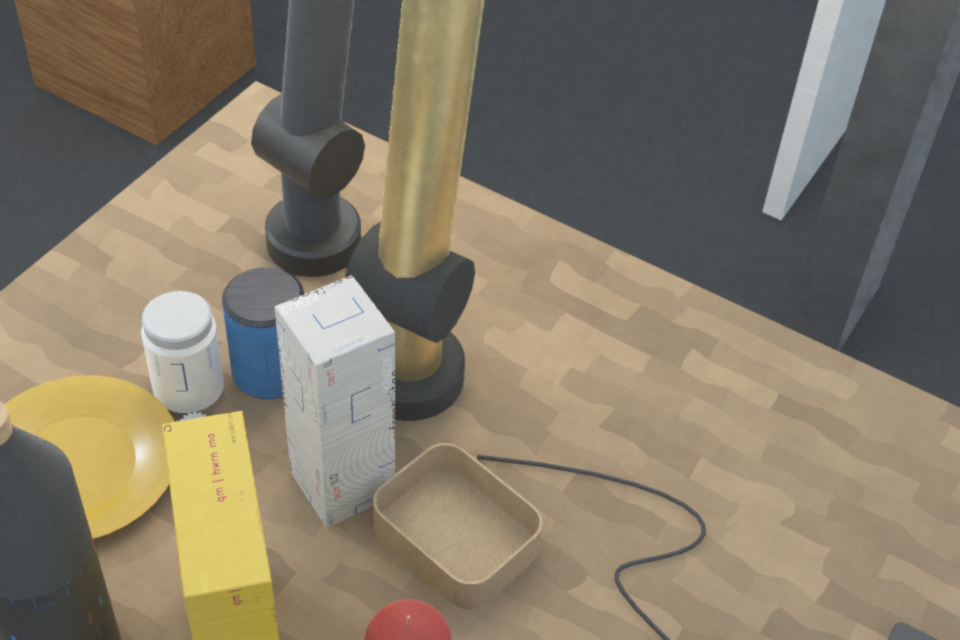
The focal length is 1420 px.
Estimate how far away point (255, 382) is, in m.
1.31
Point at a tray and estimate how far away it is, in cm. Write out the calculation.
Location: (457, 525)
Opposite edges: (399, 472), (517, 575)
Size in pixels = sqrt((517 - 399)^2 + (575 - 472)^2) = 157 px
Real size ≈ 13.9 cm
Depth = focal length * real size / size in pixels = 1420 * 13.9 / 157 = 125.7 cm
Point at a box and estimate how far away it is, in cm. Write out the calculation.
Location: (219, 530)
Opposite edges: (176, 537), (261, 525)
Size in pixels = sqrt((261 - 176)^2 + (537 - 525)^2) = 86 px
Real size ≈ 5.9 cm
Depth = focal length * real size / size in pixels = 1420 * 5.9 / 86 = 97.4 cm
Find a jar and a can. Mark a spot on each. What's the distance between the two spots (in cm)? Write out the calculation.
Jar: at (182, 351), depth ≈ 125.5 cm
Can: at (256, 328), depth ≈ 125.6 cm
Difference in the image plane ≈ 6.8 cm
Depth difference = 125.6 - 125.5 = 0.1 cm
Straight-line distance = sqrt(difference in the image plane^2 + depth difference^2) = sqrt(6.8^2 + 0.1^2) = 6.8 cm
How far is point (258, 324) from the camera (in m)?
1.25
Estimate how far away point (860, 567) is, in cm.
124.1
